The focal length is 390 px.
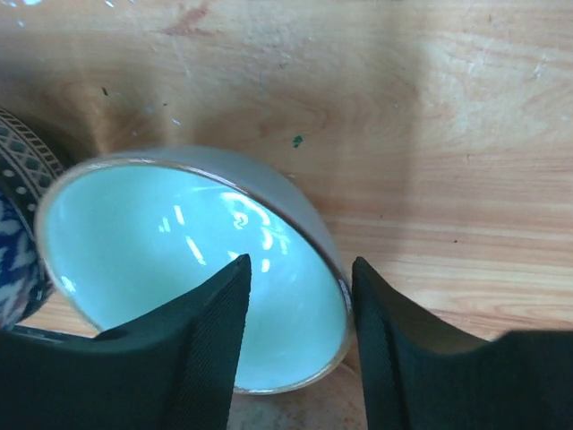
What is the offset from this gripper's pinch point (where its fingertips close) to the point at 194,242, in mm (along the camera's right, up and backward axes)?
(-48, 6, -35)

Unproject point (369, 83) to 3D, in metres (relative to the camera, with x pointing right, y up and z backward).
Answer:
(0.034, 0.053, -0.154)

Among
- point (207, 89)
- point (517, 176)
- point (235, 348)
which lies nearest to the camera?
point (235, 348)

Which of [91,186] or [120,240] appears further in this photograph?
[120,240]

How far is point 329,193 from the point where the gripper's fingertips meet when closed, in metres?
0.05

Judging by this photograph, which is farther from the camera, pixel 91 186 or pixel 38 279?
pixel 38 279

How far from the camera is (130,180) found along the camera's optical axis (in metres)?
0.15

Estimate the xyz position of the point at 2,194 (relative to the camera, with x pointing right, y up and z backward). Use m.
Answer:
(-0.105, 0.008, -0.150)

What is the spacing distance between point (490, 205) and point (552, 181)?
2.6 centimetres

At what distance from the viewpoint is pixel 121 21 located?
17.1 centimetres

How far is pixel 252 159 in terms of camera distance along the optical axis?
7.14 inches

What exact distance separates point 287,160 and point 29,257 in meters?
0.11

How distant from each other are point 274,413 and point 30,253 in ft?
0.40

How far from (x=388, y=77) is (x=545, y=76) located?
5.8cm

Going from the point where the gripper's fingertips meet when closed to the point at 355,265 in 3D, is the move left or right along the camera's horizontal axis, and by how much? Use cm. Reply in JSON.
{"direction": "right", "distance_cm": 1.9}

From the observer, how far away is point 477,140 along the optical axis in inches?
6.00

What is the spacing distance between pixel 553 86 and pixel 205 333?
0.15 meters

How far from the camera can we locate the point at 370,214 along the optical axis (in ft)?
0.59

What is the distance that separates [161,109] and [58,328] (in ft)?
0.66

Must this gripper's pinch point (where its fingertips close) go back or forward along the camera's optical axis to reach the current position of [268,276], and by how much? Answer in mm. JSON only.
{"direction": "forward", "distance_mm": 31}

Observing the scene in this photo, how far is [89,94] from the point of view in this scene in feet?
0.63

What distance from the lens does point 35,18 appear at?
181 mm

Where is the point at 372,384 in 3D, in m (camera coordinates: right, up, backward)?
(0.022, -0.042, -0.095)

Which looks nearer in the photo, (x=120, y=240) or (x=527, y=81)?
(x=527, y=81)

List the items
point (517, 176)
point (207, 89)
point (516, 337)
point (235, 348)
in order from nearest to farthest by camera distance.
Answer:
point (516, 337) → point (235, 348) → point (517, 176) → point (207, 89)

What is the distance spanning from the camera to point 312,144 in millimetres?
173

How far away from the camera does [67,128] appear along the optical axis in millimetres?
205
